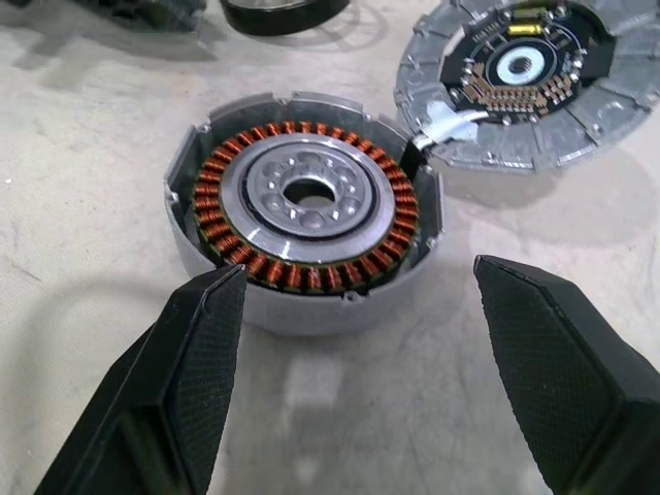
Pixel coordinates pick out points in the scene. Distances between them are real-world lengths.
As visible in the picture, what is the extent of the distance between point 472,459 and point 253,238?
75 mm

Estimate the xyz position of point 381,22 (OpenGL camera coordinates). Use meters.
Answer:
(0.030, 0.121, -0.216)

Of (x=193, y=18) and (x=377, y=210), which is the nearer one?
(x=377, y=210)

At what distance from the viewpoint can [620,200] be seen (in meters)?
0.159

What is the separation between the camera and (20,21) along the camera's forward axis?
0.582 feet

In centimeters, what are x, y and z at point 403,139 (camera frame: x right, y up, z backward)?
(2.4, 3.4, -12.6)

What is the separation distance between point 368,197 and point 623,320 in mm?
90

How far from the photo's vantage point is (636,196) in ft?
0.530

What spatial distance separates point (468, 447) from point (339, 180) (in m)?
0.077

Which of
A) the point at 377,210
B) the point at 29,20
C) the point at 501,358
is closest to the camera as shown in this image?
the point at 501,358

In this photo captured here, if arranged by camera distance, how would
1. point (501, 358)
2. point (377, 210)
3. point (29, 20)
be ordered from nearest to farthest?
point (501, 358)
point (377, 210)
point (29, 20)

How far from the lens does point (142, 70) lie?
0.553ft

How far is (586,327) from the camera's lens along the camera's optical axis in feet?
0.214

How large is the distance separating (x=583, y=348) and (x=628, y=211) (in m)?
0.125

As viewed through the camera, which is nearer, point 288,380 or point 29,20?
point 288,380

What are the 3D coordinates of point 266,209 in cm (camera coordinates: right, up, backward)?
(-1.6, 1.0, -10.9)

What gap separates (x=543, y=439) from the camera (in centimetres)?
7.1

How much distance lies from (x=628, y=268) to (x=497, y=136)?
74 millimetres

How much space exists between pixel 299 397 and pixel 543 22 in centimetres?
12.8

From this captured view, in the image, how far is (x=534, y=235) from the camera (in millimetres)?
142

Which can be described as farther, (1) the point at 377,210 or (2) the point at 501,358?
(1) the point at 377,210

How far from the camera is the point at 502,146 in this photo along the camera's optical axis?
0.111 meters

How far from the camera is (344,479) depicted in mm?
93
